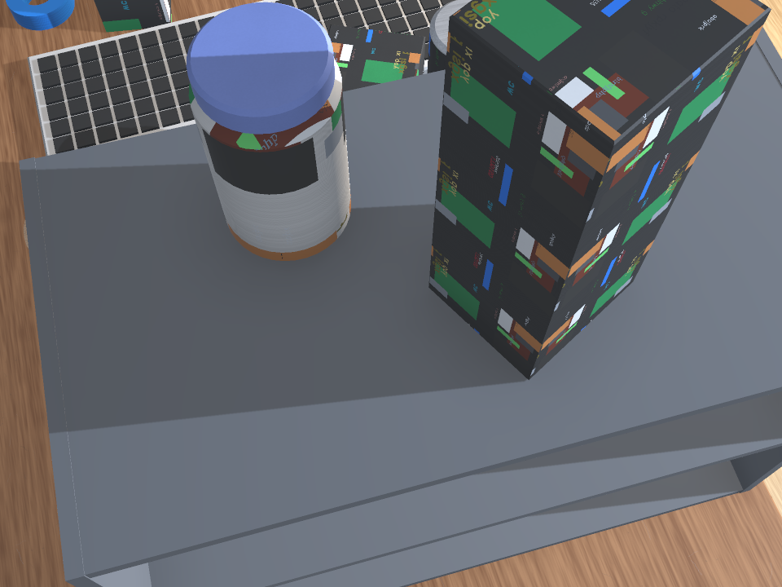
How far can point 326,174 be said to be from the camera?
409mm

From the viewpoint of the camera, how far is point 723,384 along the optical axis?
1.428 feet

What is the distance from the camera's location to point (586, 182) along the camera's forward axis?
0.954ft

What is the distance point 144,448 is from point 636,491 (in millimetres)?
401

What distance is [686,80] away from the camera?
0.278 meters

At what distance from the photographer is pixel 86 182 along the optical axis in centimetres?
48.6

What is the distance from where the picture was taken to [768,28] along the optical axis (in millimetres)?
1762

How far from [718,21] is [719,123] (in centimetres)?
22.8

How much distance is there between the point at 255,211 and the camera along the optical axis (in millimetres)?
419

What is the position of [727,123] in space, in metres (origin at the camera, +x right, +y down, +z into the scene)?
(0.183, -0.092, 0.503)

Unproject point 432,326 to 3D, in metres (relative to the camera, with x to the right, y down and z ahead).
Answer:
(0.020, 0.016, 0.449)

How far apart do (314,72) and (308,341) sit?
0.447 feet

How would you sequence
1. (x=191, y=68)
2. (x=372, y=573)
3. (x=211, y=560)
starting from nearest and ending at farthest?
(x=191, y=68) < (x=211, y=560) < (x=372, y=573)

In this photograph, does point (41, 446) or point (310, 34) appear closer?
point (310, 34)

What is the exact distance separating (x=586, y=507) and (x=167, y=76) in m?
0.526

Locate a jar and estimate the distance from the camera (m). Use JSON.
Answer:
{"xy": [272, 127], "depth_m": 0.366}

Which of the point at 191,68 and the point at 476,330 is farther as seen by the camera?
the point at 476,330

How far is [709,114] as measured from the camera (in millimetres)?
329
